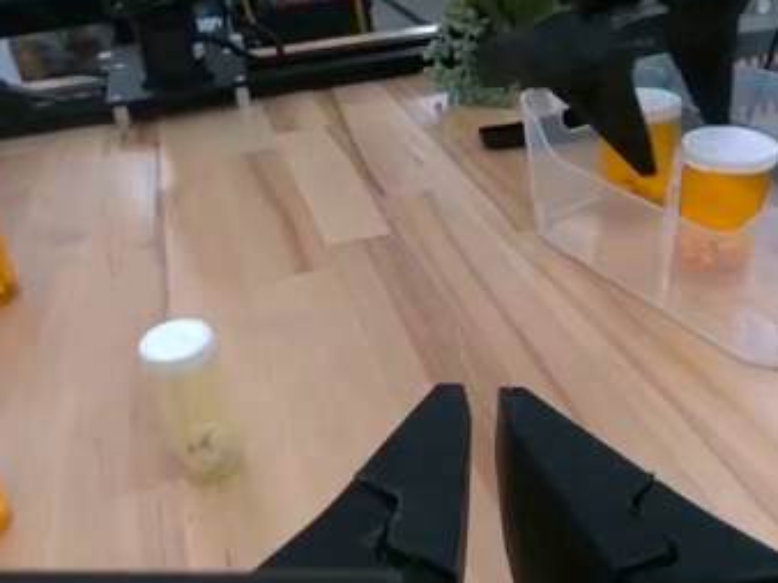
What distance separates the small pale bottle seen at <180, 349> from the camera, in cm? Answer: 27.2
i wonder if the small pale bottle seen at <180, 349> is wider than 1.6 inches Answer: no
